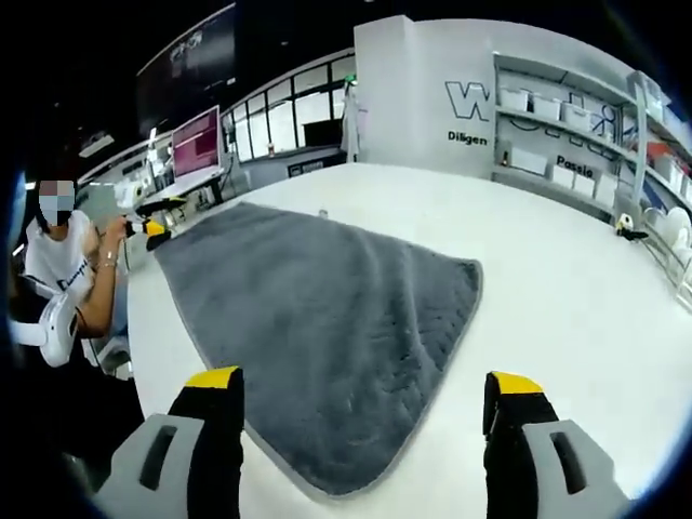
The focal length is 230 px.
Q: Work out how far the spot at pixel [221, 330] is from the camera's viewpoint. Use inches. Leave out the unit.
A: 8.9
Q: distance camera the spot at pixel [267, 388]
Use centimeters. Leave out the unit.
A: 16.9
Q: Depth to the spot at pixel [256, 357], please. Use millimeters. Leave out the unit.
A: 197
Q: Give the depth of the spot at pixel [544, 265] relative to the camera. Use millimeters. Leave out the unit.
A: 298
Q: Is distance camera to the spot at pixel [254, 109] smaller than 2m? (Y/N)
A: N.
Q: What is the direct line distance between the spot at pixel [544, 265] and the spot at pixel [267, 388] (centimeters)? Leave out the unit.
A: 43.4
